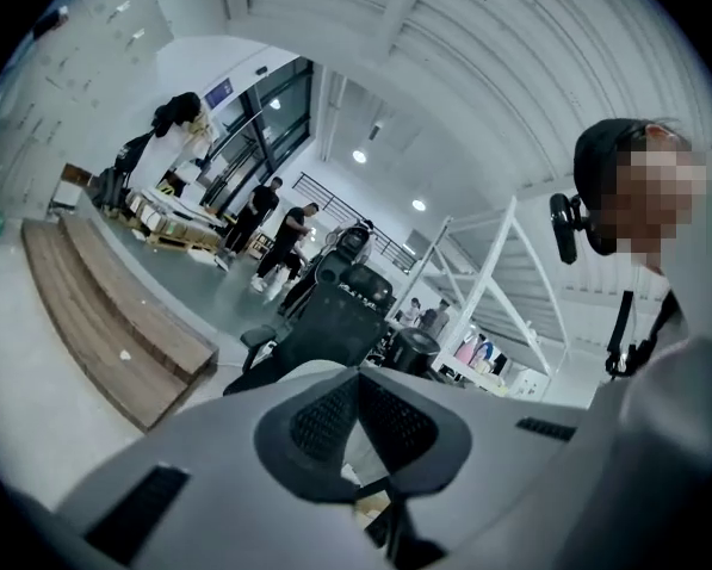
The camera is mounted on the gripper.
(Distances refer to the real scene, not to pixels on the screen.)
What is the Euclidean distance between point (323, 175) and point (277, 130)? 261 centimeters
Distance of point (277, 130) from camera < 620 centimeters? Reply YES or NO. YES
Is it the case that point (321, 336) is closer to the camera than point (214, 297)? Reply YES or NO. YES
Give the depth of point (323, 175) relative to the camera. 579 centimeters
